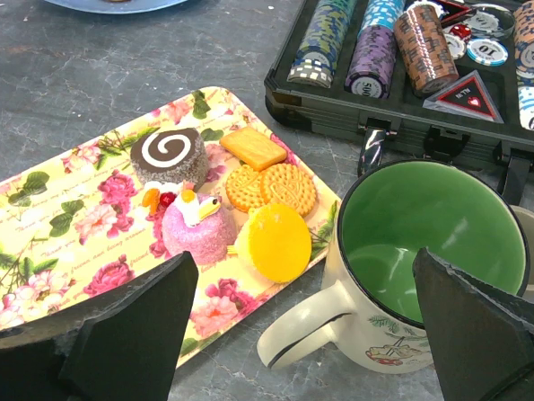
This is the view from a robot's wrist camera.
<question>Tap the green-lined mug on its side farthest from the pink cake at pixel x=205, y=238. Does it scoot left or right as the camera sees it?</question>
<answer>left</answer>
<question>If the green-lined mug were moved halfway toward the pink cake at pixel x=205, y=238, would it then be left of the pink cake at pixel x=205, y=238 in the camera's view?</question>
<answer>no</answer>
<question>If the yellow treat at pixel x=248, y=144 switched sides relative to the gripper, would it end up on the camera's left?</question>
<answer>no</answer>
